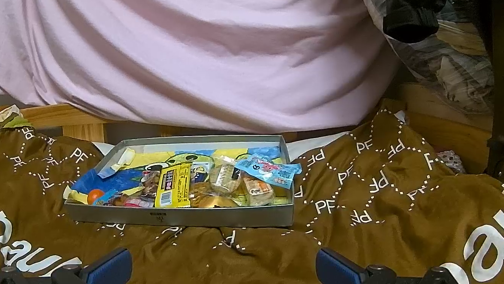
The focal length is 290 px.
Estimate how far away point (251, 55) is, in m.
0.588
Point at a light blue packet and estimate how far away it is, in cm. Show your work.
Pixel: (257, 167)
Opposite edges: (236, 164), (293, 176)
Span in pixels = sqrt((293 - 236)^2 + (176 - 164)^2) = 58 px
Real span ≈ 8.9 cm
Depth = focal length * real span / span in pixels = 290 * 8.9 / 58 = 44.5 cm
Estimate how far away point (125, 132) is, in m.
0.632
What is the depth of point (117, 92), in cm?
56.8
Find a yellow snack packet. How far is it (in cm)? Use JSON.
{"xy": [173, 189], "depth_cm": 41.9}
